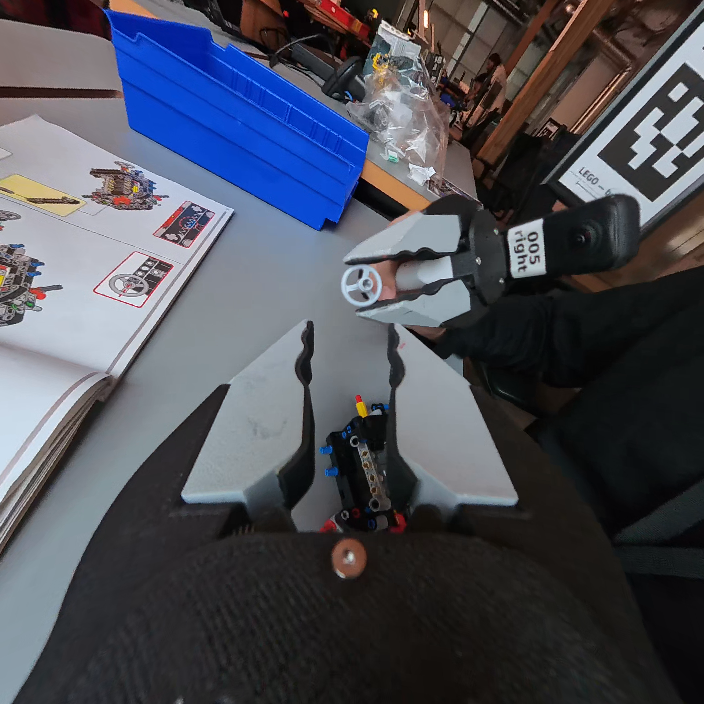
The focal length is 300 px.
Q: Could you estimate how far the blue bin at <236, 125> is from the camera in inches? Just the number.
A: 13.7
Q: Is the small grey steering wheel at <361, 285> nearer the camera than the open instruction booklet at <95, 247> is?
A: yes
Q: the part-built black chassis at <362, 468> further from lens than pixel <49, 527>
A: yes
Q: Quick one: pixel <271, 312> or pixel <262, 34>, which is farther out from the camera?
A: pixel <262, 34>
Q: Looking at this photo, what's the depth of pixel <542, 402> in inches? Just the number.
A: 17.3
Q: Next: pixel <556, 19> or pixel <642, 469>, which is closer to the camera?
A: pixel <642, 469>
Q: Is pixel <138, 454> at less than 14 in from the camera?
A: yes
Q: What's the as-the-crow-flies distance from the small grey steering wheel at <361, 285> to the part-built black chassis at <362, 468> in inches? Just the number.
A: 4.8
